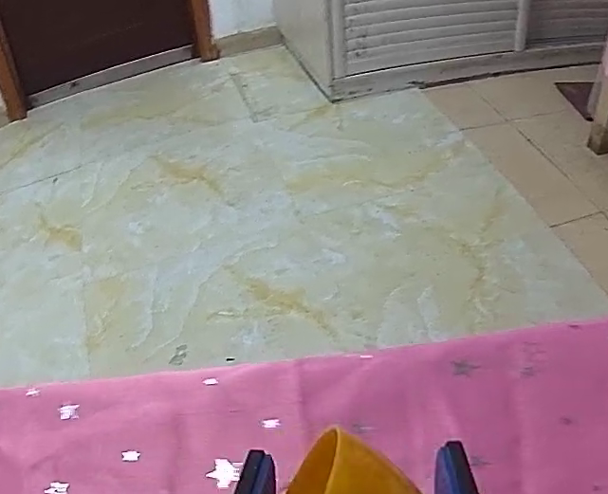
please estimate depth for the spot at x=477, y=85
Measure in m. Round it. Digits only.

2.0

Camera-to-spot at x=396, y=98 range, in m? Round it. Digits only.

2.0

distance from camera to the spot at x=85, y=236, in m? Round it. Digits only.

1.6

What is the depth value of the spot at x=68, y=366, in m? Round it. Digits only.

1.3

